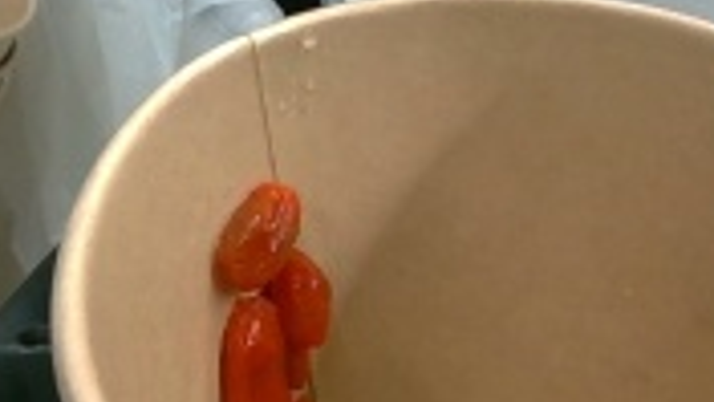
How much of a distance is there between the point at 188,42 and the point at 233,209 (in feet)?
0.721

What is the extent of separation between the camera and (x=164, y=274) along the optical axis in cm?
8.6

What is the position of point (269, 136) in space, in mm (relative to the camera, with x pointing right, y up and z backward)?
(-10, 7, -100)

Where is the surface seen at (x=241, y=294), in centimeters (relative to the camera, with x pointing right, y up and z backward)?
(-1.3, -1.1, -10.2)

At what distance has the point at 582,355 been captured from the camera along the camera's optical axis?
0.420 feet

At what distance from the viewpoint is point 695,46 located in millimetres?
93

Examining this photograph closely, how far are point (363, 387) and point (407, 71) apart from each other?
0.055 m

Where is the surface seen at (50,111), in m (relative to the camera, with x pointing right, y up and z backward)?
(-0.110, 0.032, -0.323)

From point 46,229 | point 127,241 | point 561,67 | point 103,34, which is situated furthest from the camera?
point 46,229

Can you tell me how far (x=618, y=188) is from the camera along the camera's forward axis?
109 millimetres

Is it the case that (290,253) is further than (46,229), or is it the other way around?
(46,229)

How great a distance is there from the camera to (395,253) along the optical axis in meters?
0.125

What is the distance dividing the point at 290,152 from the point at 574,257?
43 millimetres

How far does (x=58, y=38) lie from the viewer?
1.011ft

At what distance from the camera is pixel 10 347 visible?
73 millimetres

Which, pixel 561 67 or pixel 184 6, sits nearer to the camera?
pixel 561 67

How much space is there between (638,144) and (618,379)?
38 millimetres

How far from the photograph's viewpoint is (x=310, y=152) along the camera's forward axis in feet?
0.350

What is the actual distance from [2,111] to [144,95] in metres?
0.061

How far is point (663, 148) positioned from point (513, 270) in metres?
0.033

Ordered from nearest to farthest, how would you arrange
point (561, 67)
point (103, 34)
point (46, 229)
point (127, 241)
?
1. point (127, 241)
2. point (561, 67)
3. point (103, 34)
4. point (46, 229)

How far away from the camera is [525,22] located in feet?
0.329
